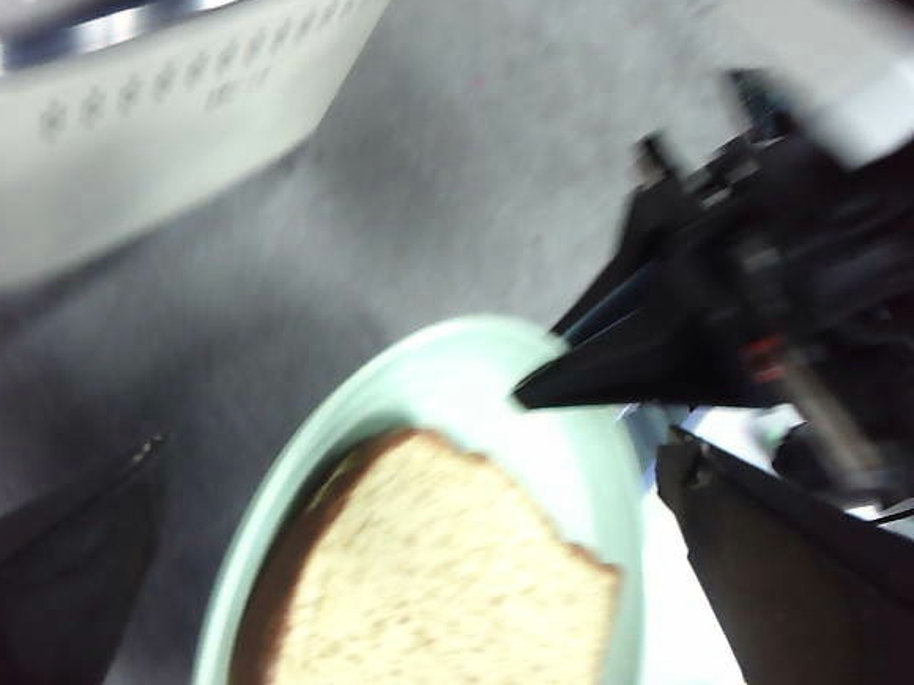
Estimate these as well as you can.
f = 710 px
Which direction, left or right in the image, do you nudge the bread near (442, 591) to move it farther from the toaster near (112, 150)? right
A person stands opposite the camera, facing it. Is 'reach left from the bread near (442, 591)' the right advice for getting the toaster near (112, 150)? no
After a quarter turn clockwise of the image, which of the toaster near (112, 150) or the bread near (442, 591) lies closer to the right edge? the toaster
